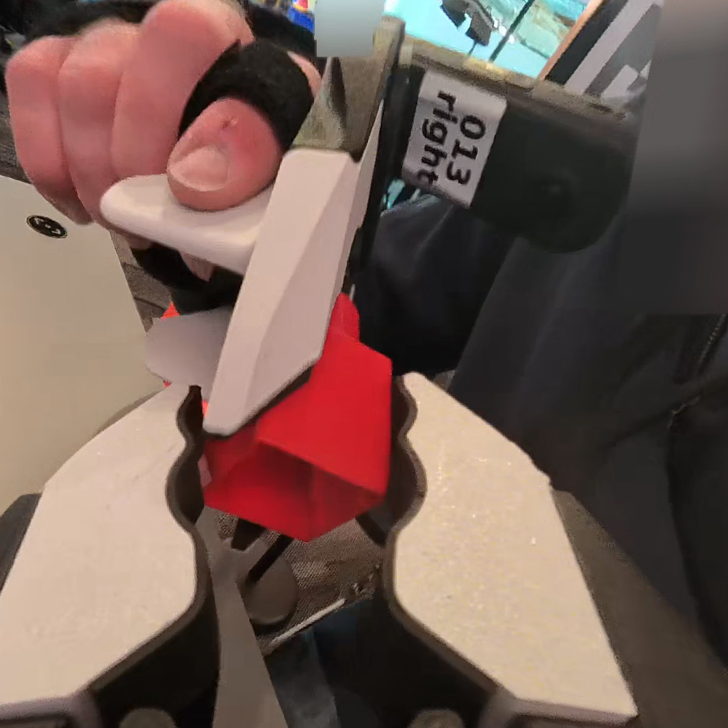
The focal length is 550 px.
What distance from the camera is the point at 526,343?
349 millimetres

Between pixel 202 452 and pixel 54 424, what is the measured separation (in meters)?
0.268

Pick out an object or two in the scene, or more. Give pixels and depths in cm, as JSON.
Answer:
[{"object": "round stud", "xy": [301, 454], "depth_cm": 10.2}]

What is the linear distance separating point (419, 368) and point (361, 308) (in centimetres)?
6.6

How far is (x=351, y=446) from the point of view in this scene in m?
0.111

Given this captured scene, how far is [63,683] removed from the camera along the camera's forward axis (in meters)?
0.055

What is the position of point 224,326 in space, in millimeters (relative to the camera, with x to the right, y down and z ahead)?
(-45, -11, 173)

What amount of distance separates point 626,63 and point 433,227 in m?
0.460

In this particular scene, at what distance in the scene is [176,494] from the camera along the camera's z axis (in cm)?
8.9

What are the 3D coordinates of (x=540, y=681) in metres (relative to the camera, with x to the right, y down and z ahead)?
(0.020, 0.037, 0.062)

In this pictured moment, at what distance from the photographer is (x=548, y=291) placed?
13.92 inches

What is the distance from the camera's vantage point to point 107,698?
5.6 centimetres

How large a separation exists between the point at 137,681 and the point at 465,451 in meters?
0.066

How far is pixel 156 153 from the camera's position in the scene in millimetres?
150

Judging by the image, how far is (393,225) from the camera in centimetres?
44.1
